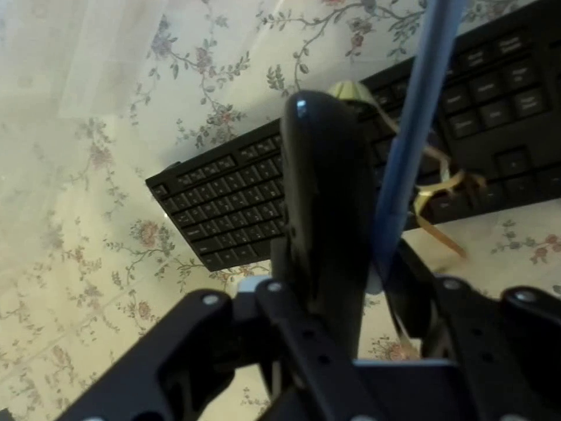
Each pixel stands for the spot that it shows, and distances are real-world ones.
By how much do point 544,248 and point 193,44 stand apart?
1.201 ft

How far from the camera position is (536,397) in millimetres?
77

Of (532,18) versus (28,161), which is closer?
(532,18)

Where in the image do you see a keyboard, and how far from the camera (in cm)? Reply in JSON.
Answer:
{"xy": [488, 128], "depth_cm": 29.3}

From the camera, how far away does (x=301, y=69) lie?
38.9 centimetres

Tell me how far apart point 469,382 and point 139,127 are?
49.0cm

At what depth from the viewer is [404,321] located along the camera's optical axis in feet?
0.49

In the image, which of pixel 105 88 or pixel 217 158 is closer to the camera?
pixel 217 158

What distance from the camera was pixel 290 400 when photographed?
86 millimetres

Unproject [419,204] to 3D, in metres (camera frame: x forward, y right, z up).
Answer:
(0.346, 0.110, 0.004)

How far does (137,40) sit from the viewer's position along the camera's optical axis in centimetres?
46.9

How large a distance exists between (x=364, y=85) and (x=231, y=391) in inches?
16.95

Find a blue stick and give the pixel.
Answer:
[420,117]

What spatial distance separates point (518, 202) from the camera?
0.32 meters

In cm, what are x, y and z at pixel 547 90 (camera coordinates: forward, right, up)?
(26.7, 16.2, 7.3)

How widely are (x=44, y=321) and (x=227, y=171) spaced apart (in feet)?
1.78

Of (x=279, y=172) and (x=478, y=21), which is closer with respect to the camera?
(x=478, y=21)

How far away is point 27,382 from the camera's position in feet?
2.68

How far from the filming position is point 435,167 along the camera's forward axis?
32.3 cm
